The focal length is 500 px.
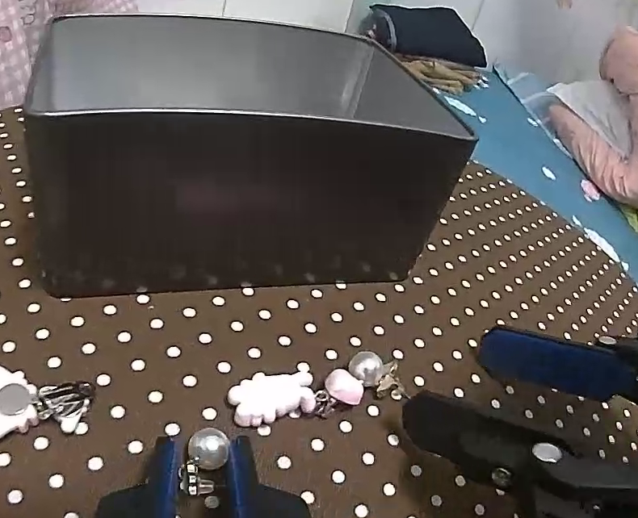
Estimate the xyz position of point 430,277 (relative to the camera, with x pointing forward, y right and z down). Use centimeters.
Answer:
(21.4, 4.9, 0.7)

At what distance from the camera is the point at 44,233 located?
132mm

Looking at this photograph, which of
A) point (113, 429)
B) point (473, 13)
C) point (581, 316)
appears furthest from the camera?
point (473, 13)

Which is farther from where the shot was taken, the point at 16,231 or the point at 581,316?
the point at 581,316

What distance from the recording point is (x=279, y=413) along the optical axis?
0.139 meters

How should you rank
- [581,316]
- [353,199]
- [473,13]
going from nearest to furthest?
[353,199] < [581,316] < [473,13]

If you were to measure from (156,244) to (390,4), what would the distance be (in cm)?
152.7

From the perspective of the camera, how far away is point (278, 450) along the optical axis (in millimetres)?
134

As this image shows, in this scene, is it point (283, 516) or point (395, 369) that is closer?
point (283, 516)

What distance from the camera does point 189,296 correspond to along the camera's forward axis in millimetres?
166

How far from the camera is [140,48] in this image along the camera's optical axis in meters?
0.187

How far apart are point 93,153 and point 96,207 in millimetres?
18

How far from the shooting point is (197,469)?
0.396 feet

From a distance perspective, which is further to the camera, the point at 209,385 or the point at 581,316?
the point at 581,316

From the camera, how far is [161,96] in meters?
0.207

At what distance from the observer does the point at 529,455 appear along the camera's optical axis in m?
0.111

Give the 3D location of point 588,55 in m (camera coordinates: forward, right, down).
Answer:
(1.637, 1.087, -0.810)

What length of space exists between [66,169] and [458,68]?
141.0 cm

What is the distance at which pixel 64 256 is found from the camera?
0.455 feet

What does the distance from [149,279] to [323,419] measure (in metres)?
0.072

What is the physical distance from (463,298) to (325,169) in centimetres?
9.6

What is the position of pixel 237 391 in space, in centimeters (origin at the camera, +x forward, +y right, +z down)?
(13.8, -2.3, 3.8)

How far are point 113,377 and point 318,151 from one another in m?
0.090
